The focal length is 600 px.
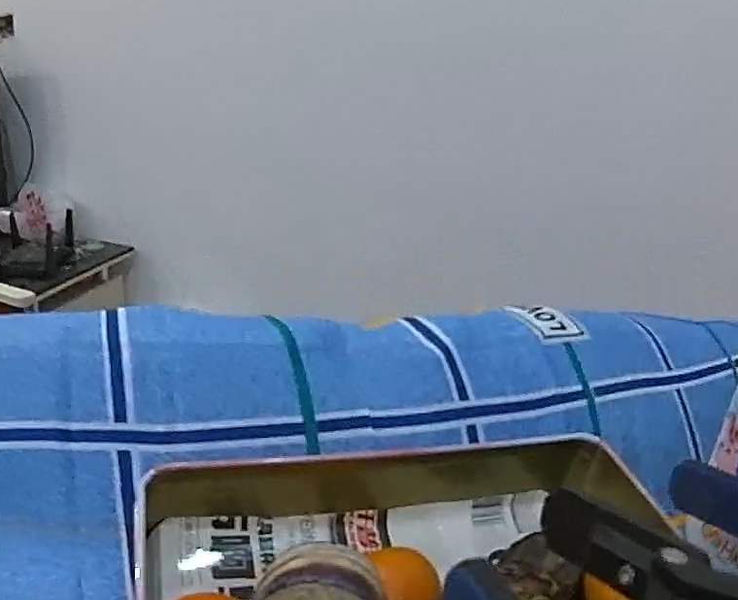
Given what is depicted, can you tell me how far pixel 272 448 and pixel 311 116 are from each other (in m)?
1.09

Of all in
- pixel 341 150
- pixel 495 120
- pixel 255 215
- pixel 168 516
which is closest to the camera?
pixel 168 516

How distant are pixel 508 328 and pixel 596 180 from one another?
91.9 cm

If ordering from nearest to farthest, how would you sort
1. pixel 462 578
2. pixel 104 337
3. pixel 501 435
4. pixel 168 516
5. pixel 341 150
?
pixel 462 578 → pixel 168 516 → pixel 104 337 → pixel 501 435 → pixel 341 150

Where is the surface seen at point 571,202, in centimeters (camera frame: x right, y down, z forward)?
(41.2, -20.1, 113.6)

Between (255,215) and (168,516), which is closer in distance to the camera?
(168,516)

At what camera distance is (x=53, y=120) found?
139.5cm

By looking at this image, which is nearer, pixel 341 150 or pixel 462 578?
pixel 462 578

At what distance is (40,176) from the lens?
1.47m

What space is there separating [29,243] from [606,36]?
1.39 metres

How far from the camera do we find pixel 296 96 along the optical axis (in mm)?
1221

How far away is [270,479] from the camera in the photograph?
0.21 metres

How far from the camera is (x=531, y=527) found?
25.7 cm

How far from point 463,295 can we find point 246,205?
20.74 inches

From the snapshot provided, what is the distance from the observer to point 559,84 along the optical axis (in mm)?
1067

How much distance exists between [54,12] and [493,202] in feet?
3.87

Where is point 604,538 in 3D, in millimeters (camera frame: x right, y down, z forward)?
(64, 56, 136)

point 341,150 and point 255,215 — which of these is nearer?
point 341,150

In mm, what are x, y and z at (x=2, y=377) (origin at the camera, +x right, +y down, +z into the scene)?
(-149, 29, 209)

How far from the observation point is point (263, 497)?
21.1 cm

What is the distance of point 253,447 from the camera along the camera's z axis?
0.766 ft

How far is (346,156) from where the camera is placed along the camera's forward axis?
1.24m

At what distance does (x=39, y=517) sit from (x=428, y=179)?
109.9cm
